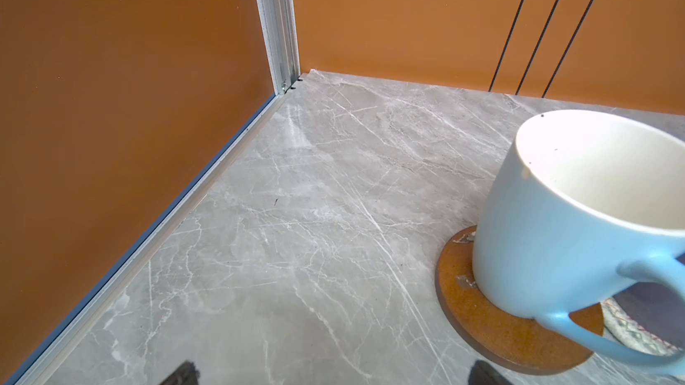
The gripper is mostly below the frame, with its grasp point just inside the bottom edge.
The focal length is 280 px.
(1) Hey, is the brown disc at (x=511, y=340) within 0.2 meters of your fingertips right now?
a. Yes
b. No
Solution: a
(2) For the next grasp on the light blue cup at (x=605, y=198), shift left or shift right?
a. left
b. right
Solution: b
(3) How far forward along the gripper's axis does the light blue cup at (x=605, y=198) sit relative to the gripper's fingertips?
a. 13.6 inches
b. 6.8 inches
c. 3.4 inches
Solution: c
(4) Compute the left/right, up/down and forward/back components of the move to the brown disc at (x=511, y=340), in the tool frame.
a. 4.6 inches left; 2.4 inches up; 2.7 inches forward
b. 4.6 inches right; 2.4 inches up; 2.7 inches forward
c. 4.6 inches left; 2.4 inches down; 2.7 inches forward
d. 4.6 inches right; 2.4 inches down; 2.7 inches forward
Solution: d
